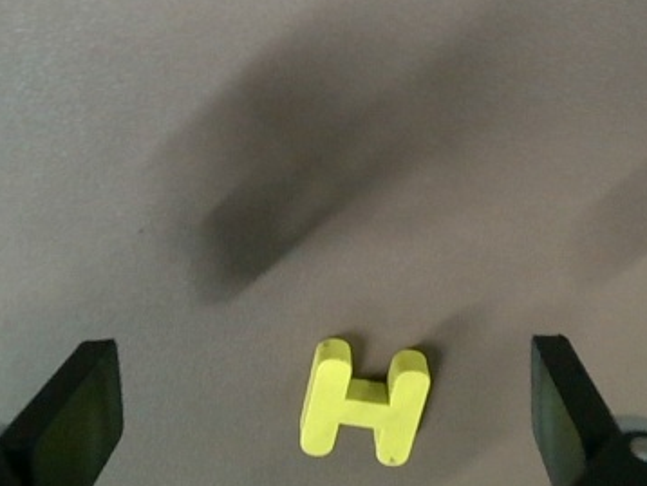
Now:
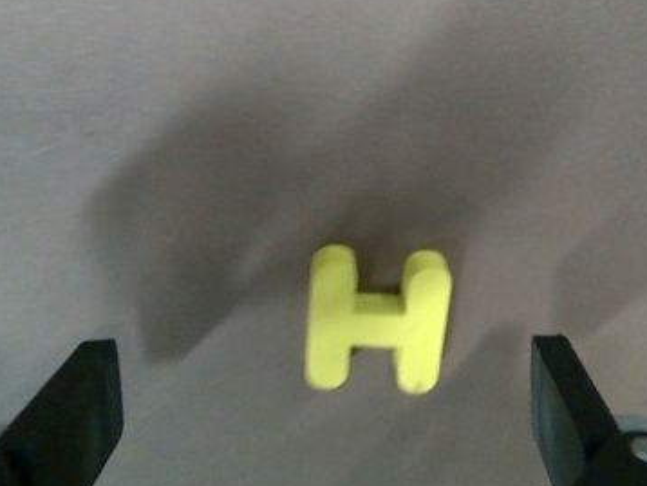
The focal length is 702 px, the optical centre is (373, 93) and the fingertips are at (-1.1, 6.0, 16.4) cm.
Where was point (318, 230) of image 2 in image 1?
[323, 317]
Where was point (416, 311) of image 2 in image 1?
[398, 401]
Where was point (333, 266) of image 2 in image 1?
[332, 359]
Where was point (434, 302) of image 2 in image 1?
[414, 395]
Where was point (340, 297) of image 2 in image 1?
[334, 385]
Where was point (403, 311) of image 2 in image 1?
[387, 400]
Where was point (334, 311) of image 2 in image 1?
[328, 396]
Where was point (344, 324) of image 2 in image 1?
[335, 407]
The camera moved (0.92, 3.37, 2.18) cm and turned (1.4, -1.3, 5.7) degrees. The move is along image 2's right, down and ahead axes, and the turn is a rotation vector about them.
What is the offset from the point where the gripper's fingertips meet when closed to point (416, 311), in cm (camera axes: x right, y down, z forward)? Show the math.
In image 1: (398, 401)
Lens distortion: small
Without the rotation = (398, 401) rotated by (-1.4, 1.3, -5.7) degrees = (446, 417)
Disparity in y = 417 - 311 = 106 px
Pixels from centre = 417 - 93 = 324 px
Depth = (focal length × move down - pixels from centre × move ahead) / disparity = (702 × 3.37 - 324 × 2.18) / 106 = (2365.74 - 706.32) / 106 = 1659.42 / 106 = 15.7 cm
Right of the camera = (x - centre x) × depth / focal length = (416 - 373) × 15.7 / 702 = 1.0 cm
Down from the camera = (y - centre y) × depth / focal length = (311 - 93) × 15.7 / 702 = 4.9 cm
Offset = (right, down, depth) - fingertips = (1.0, 4.9, 15.7) - (-1.1, 6.0, 16.4) = (2.1, -1.1, -0.7) cm
If I closed now, would that point be between the fingertips? maybe
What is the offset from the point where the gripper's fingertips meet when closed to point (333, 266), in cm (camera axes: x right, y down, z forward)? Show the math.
In image 1: (332, 359)
Lens distortion: small
Without the rotation = (332, 359) rotated by (-1.4, 1.3, -5.7) degrees = (375, 381)
Disparity in y = 381 - 266 = 115 px
Pixels from centre = 381 - 93 = 288 px
Depth = (focal length × move down - pixels from centre × move ahead) / disparity = (702 × 3.37 - 288 × 2.18) / 115 = (2365.74 - 627.84) / 115 = 1737.9 / 115 = 15.1 cm
Right of the camera = (x - centre x) × depth / focal length = (333 - 373) × 15.1 / 702 = -0.9 cm
Down from the camera = (y - centre y) × depth / focal length = (266 - 93) × 15.1 / 702 = 3.7 cm
Offset = (right, down, depth) - fingertips = (-0.9, 3.7, 15.1) - (-1.1, 6.0, 16.4) = (0.2, -2.3, -1.3) cm
If I closed now, would that point be between the fingertips? no
